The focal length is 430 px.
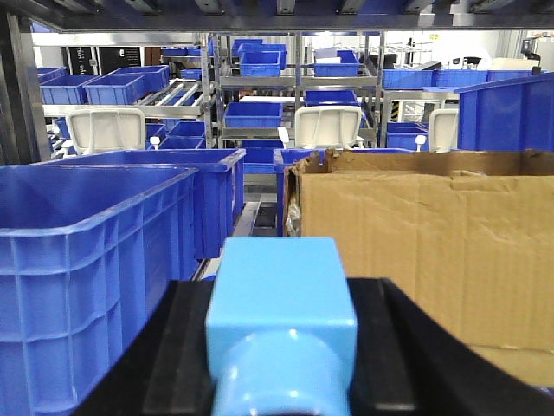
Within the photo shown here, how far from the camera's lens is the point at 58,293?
0.301 m

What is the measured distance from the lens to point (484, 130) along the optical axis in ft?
2.445

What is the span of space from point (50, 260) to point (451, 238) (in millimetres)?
322

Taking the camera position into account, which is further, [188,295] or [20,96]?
[20,96]

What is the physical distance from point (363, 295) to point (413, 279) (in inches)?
12.24

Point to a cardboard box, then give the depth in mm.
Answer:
(424,252), 389 mm

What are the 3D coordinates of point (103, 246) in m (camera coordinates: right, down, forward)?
(-0.134, 0.040, 0.335)

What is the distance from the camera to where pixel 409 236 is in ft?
1.274

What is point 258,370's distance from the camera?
0.077 meters

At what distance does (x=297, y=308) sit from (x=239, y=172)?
90.0cm

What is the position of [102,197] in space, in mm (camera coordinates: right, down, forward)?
(-280, 3, 696)

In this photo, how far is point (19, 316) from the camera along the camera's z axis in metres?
0.298

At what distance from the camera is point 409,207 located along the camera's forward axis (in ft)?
1.264

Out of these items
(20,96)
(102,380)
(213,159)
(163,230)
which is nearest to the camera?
(102,380)

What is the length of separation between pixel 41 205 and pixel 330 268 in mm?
714

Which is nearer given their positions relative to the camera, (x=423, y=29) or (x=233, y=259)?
(x=233, y=259)

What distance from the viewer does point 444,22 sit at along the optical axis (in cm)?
101.5

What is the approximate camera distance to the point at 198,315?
97 millimetres
